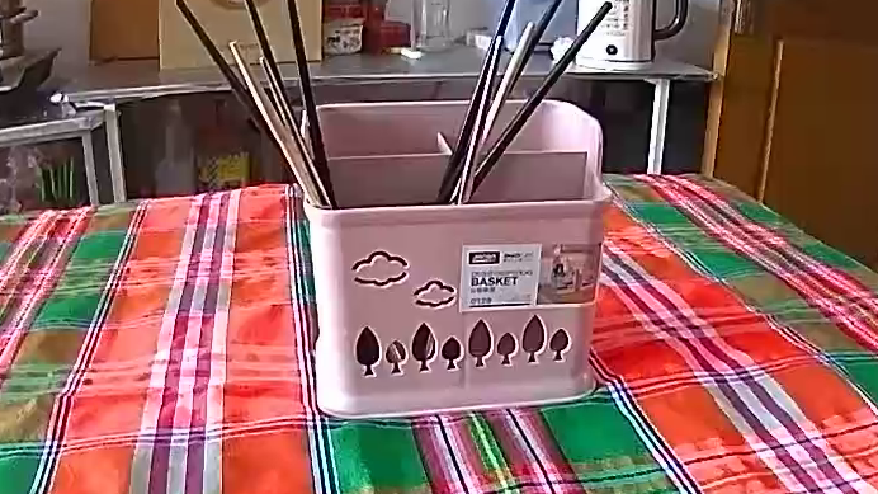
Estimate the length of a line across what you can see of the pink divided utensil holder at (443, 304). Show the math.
Real size ~ 13.8 cm
Edges: (312, 261), (599, 255)
Size in the image = sqrt((599 - 312)**2 + (261 - 255)**2) = 287 px
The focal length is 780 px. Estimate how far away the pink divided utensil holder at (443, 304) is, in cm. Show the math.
Depth = focal length * real size / size in the image = 780 * 13.8 / 287 = 37.5 cm
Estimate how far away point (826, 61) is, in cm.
155.6
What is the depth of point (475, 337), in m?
0.39
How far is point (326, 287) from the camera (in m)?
0.36
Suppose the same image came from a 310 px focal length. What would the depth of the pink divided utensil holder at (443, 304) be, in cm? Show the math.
Depth = focal length * real size / size in the image = 310 * 13.8 / 287 = 14.9 cm
